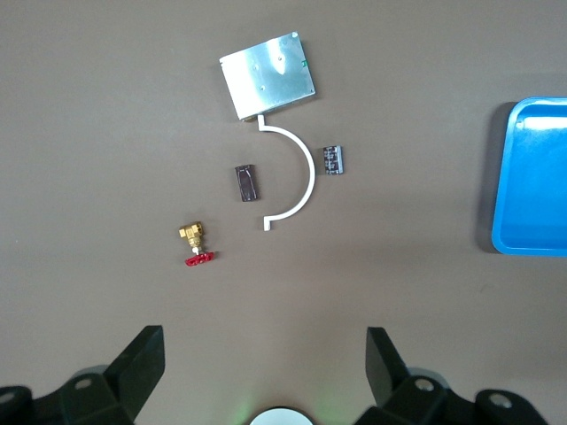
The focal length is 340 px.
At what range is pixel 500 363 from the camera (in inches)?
26.28

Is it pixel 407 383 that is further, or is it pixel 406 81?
pixel 406 81

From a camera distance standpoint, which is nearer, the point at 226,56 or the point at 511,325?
the point at 226,56

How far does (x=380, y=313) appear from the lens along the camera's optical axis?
655mm

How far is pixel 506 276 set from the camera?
0.634 meters

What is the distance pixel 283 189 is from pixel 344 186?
0.109 meters

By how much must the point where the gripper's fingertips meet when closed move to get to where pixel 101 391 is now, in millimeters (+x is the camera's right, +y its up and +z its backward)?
(-44, 10, 63)

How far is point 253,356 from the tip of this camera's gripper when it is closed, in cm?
56.0

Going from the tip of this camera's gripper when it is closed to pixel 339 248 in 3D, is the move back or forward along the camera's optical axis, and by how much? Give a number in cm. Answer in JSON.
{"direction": "forward", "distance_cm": 46.8}

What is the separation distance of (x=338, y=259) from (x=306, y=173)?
0.171m

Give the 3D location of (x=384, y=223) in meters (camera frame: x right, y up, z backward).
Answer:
(0.179, -0.013, -0.622)

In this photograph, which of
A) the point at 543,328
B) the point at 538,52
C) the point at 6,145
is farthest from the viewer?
the point at 543,328

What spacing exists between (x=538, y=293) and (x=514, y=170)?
24.1cm

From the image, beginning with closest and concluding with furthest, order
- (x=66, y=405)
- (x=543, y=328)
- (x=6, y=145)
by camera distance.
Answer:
(x=66, y=405)
(x=6, y=145)
(x=543, y=328)

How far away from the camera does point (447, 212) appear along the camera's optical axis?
2.018 ft

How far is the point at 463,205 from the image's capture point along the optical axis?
612mm

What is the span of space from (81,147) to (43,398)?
610mm

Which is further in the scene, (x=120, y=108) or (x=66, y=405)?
(x=120, y=108)

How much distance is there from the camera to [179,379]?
69.2cm

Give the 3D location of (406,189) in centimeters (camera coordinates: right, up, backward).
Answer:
(21.3, 4.7, -60.9)

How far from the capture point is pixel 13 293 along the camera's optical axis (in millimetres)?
665

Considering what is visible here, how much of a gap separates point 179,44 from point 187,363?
1.952 ft

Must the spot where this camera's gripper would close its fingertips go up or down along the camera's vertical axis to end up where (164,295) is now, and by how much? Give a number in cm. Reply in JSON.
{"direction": "down", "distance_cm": 9.0}

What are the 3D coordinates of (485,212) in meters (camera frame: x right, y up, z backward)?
(0.359, 0.006, -0.613)

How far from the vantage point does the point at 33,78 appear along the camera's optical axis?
0.590 metres

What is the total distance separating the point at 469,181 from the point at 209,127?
467 mm

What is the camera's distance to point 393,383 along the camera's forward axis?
0.374 ft
